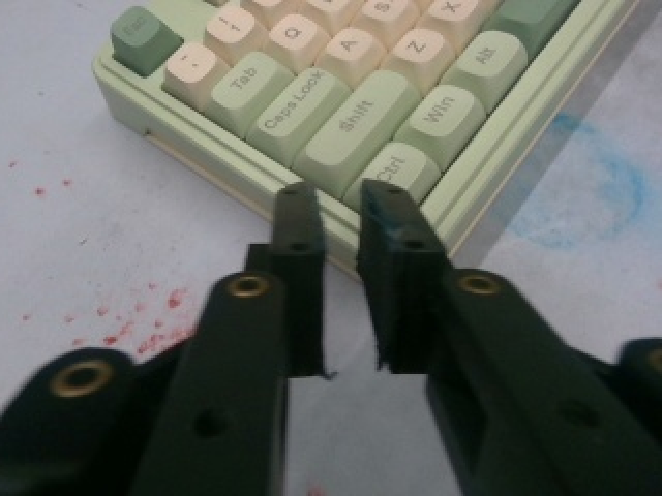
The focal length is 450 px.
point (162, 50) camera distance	15.1 centimetres
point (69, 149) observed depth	18.4 centimetres
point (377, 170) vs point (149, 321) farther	point (149, 321)
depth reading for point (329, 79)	13.4 centimetres
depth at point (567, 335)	12.4 centimetres
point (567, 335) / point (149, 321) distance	12.5 centimetres
